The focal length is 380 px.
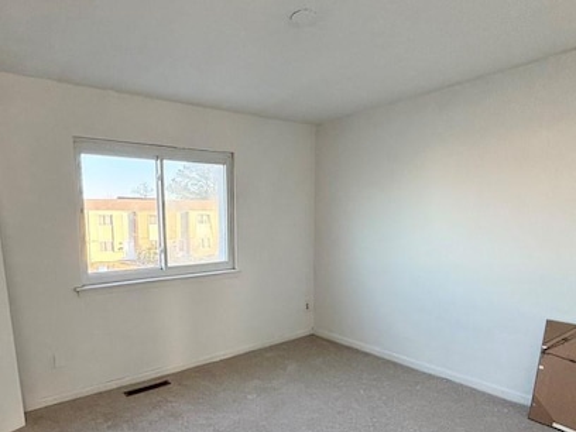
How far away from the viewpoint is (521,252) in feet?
9.79

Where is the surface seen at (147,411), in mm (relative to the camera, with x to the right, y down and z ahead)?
(-1007, 1401, 2416)

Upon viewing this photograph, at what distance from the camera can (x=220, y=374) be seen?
123 inches

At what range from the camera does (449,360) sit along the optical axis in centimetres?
330

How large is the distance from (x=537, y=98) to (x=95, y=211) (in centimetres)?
321

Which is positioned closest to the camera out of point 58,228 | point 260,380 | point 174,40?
point 174,40

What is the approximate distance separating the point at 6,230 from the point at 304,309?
10.1ft

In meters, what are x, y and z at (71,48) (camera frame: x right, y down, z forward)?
(-1.25, -0.95, 2.10)

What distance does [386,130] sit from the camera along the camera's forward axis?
3769mm

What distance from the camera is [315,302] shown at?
14.4 ft

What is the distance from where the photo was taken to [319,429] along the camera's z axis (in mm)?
2365

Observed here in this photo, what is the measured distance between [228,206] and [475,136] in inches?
81.8

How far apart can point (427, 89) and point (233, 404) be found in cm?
290

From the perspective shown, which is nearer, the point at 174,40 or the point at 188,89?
the point at 174,40

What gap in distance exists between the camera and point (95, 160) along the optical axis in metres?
2.79

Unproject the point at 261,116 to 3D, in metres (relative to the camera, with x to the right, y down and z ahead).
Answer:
(-0.30, -0.96, 3.87)

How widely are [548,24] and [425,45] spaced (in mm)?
585

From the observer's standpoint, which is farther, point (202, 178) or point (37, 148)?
point (202, 178)

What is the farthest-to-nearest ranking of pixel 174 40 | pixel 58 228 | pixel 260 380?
pixel 260 380 > pixel 58 228 > pixel 174 40

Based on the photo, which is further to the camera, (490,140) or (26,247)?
(490,140)

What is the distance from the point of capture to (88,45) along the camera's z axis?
6.84 ft

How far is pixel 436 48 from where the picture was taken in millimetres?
2575

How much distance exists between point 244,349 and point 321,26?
2881 mm
